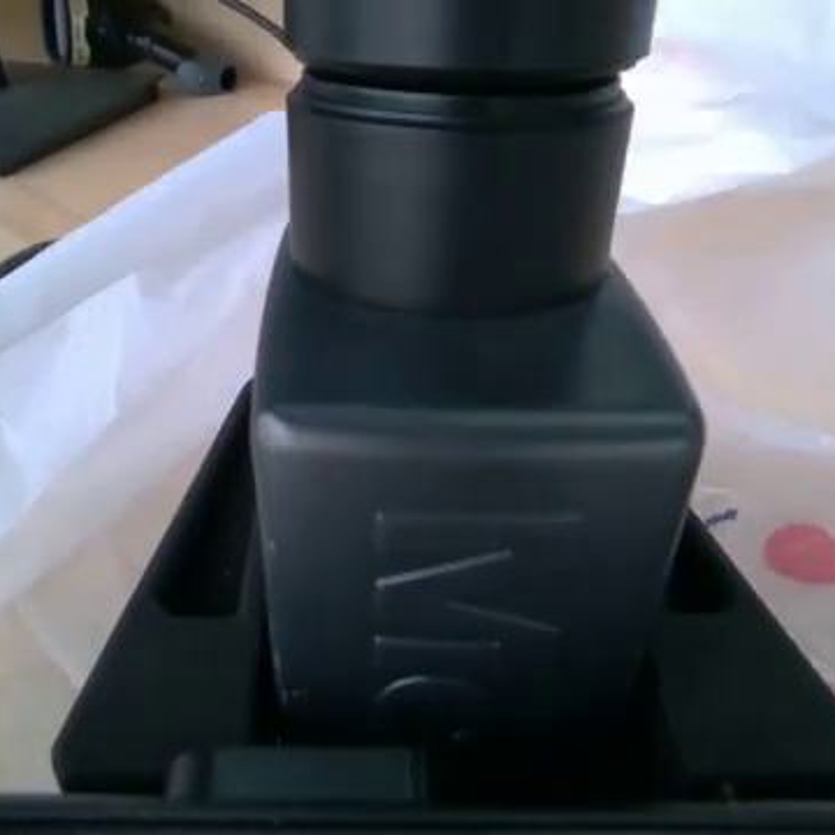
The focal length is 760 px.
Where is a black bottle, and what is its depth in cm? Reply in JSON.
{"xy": [476, 416], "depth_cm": 5.8}
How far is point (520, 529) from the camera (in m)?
0.06
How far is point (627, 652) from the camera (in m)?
0.07
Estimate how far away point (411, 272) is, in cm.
6.7
